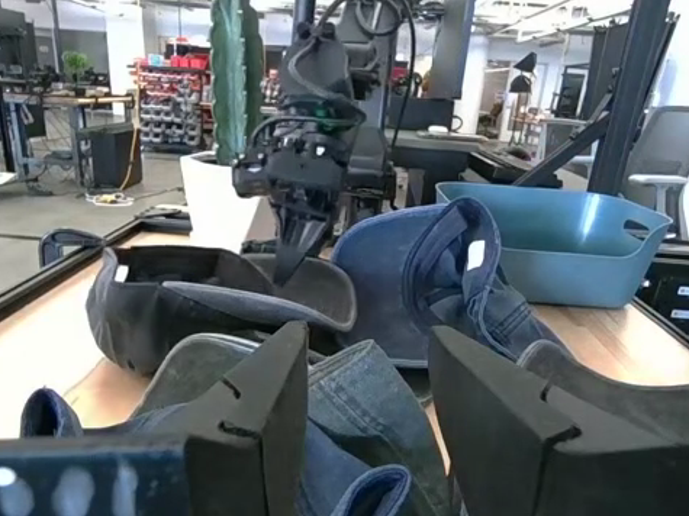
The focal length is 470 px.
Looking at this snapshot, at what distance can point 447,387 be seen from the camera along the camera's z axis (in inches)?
3.67

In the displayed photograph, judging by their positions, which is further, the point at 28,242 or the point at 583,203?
the point at 28,242

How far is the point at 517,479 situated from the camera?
6.8 cm

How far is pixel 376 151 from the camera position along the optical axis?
705 millimetres

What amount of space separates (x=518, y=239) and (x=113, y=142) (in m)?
3.49

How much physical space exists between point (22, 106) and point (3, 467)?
4241mm

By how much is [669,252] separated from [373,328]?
643 mm

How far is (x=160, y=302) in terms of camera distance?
336 millimetres

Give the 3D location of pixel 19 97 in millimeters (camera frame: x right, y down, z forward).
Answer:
(-2333, -1151, 3282)

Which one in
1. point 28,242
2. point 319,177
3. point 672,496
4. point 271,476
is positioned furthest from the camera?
point 28,242

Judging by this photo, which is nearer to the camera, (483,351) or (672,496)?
(672,496)

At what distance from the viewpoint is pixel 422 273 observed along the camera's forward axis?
1.448ft

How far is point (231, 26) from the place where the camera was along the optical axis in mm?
599

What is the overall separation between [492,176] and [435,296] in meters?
0.73

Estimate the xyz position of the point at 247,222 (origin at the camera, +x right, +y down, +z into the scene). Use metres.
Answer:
(-0.129, -0.047, 0.621)

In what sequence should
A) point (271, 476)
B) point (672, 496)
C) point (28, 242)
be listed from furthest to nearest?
point (28, 242), point (271, 476), point (672, 496)

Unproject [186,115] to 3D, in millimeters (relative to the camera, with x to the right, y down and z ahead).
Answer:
(-1634, -1473, 4797)

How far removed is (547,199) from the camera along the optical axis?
0.70 metres

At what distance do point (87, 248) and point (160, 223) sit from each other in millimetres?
149

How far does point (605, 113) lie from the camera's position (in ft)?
2.23

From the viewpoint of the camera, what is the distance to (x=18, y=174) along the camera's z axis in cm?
332.2

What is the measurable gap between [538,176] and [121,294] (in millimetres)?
633
